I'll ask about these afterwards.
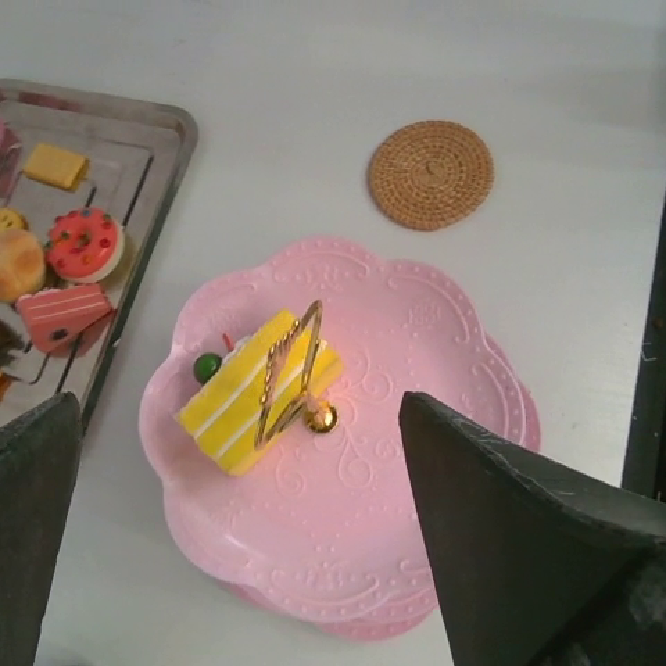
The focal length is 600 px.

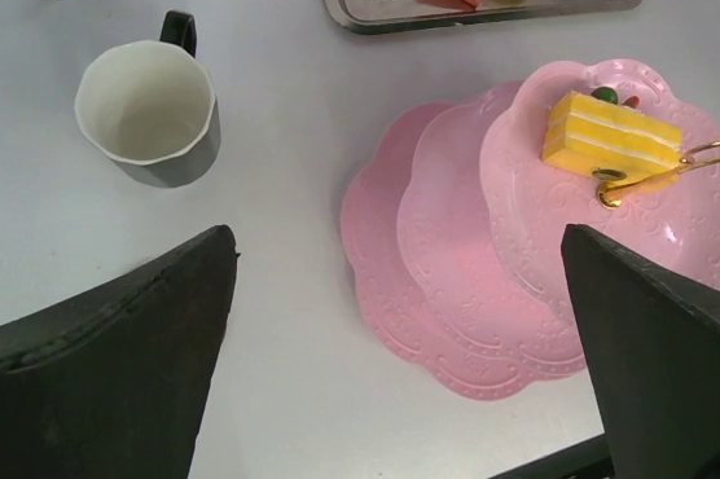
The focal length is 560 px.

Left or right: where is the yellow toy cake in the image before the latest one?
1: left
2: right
1
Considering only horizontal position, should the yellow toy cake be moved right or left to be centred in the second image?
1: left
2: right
1
